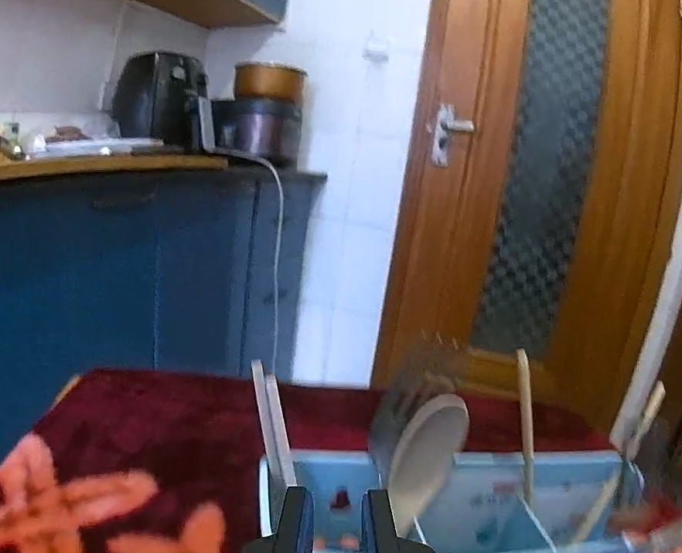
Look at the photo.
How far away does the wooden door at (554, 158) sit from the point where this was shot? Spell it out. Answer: one thousand two hundred eighty-one millimetres
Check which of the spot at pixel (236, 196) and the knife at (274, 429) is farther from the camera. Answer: the spot at pixel (236, 196)
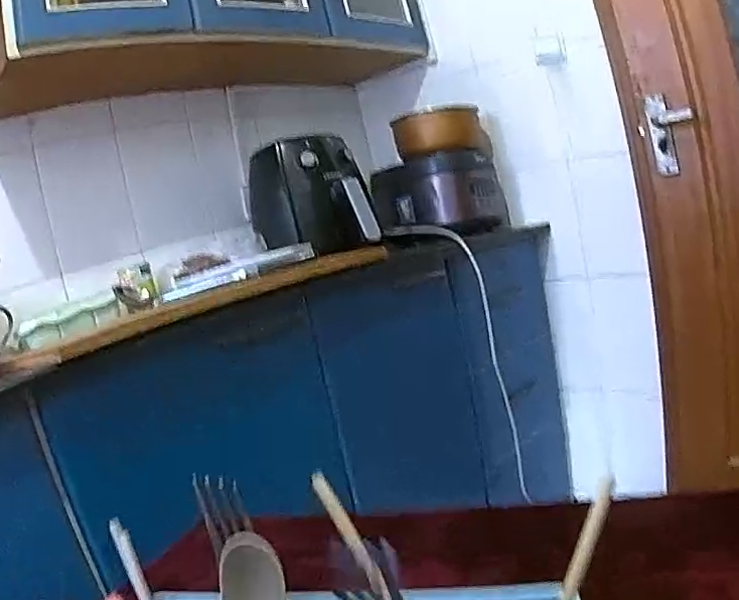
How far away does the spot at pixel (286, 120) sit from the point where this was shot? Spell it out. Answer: one thousand six hundred forty-five millimetres
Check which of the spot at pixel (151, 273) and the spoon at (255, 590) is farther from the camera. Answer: the spot at pixel (151, 273)
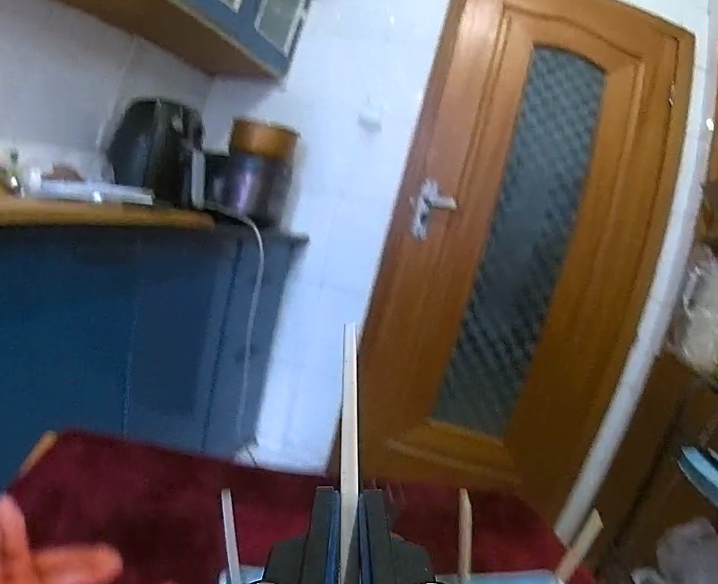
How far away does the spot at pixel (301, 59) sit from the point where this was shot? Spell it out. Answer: one thousand five hundred twenty-seven millimetres
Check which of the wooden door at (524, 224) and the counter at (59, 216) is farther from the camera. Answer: the wooden door
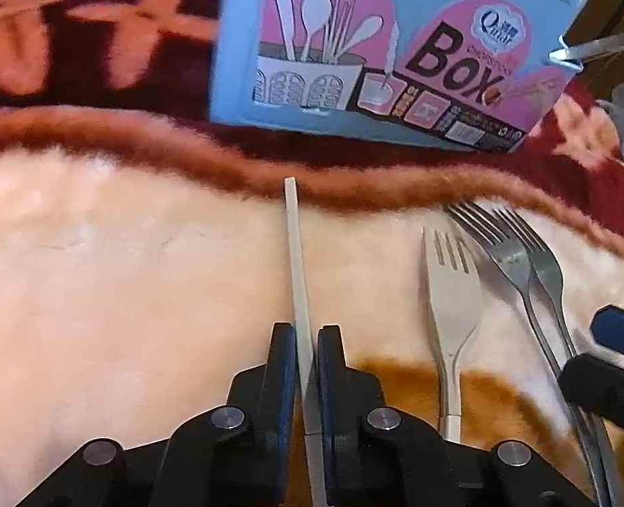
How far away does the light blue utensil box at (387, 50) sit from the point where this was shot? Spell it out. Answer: one hundred forty-nine millimetres
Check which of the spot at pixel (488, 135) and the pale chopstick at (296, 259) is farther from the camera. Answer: the spot at pixel (488, 135)
